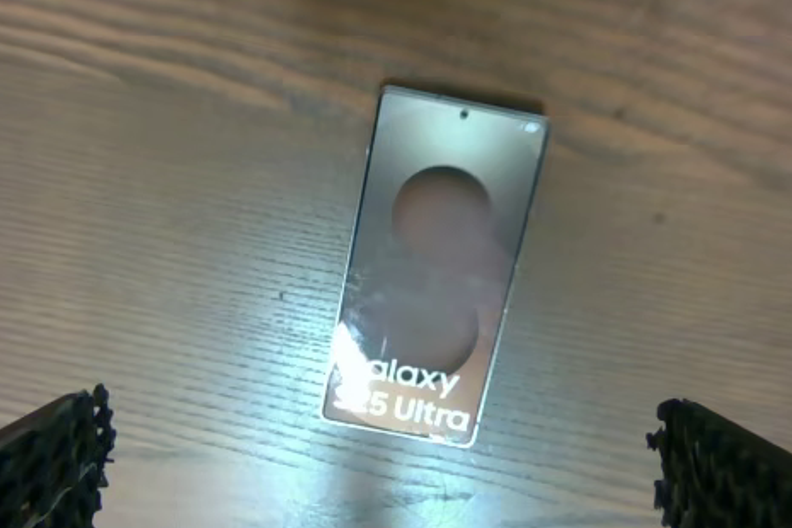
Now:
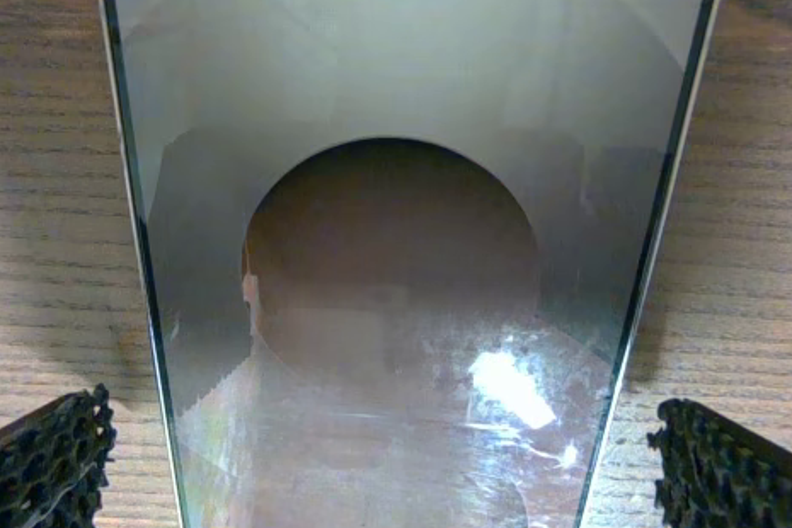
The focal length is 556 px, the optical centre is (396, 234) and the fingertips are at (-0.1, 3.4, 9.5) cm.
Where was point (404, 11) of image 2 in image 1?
[460, 132]
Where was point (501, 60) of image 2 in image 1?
[486, 150]
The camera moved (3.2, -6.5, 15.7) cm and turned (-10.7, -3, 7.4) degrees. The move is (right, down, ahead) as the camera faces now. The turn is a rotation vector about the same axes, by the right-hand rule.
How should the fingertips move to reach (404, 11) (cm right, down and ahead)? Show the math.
Match in image 1: (460, 132)
Lens distortion: too large to triangulate
Estimated depth ≈ 7.6 cm
Right of the camera = (x - centre x) × depth / focal length = (404 - 396) × 7.6 / 556 = 0.1 cm
Down from the camera = (y - centre y) × depth / focal length = (11 - 234) × 7.6 / 556 = -3.0 cm
From the fingertips = (right, down, depth) - fingertips = (0.1, -3.0, 7.6) - (-0.1, 3.4, 9.5) = (0.2, -6.4, -1.9) cm
Would the fingertips close on that exact spot? no
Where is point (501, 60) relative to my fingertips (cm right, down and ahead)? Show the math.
Match in image 1: (486, 150)
Lens distortion: small
With the camera's turn undone = (486, 150) rotated by (10.7, 3, -7.4) degrees = (502, 24)
Shift in y = 24 - 60 = -36 px
Pixels from centre = 24 - 234 = -210 px
Depth = (focal length × move down - pixels from centre × move ahead) / shift = (556 × (-6.5) - (-210) × 15.7) / (-36) = (-3614 - (-3297)) / (-36) = -317 / (-36) = 8.8 cm
Right of the camera = (x - centre x) × depth / focal length = (501 - 396) × 8.8 / 556 = 1.7 cm
Down from the camera = (y - centre y) × depth / focal length = (60 - 234) × 8.8 / 556 = -2.8 cm
From the fingertips = (right, down, depth) - fingertips = (1.7, -2.8, 8.8) - (-0.1, 3.4, 9.5) = (1.8, -6.2, -0.7) cm
Would the fingertips close on that exact spot? no
